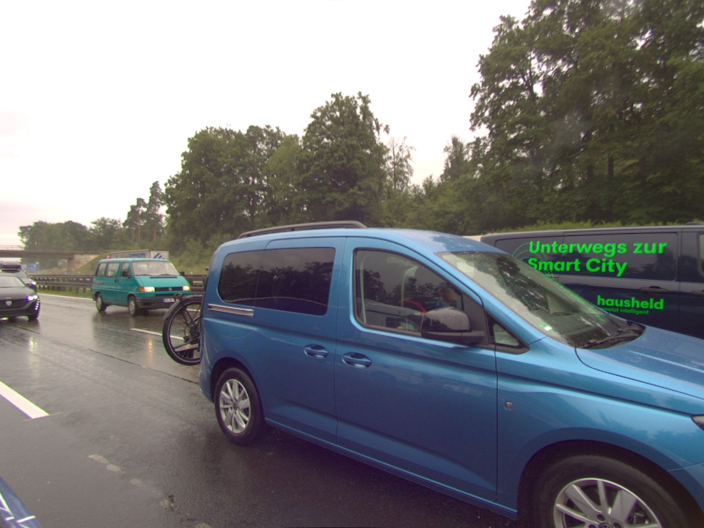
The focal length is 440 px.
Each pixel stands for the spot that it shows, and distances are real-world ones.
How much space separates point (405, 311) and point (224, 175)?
79.0 metres

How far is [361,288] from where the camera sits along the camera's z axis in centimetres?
339

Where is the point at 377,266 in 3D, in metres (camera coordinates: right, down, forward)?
(0.17, 0.02, 2.97)

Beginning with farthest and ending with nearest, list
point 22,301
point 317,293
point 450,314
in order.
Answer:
point 22,301
point 450,314
point 317,293

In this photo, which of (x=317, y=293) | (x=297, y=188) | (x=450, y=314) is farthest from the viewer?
(x=297, y=188)

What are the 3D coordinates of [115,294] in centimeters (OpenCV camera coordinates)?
(-805, 99, 1469)

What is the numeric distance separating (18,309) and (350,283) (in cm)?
1383

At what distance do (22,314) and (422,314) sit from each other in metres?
14.0

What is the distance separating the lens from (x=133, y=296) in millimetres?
13904

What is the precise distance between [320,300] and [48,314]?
16217 mm

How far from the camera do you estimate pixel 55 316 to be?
14388 millimetres

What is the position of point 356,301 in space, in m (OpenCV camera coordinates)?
(0.04, 0.29, 3.44)

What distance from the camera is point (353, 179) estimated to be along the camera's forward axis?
59.4 meters

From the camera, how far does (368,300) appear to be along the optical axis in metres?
3.48

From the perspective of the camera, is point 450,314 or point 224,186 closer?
point 450,314

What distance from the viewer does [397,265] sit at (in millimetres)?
2763

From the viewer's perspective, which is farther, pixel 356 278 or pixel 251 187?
pixel 251 187

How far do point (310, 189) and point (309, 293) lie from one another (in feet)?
197

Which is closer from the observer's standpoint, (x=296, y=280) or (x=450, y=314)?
(x=296, y=280)

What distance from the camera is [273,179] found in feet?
248

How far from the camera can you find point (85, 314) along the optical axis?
50.9 feet

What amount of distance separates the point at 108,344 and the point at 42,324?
2621 millimetres

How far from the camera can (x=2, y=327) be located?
41.0ft
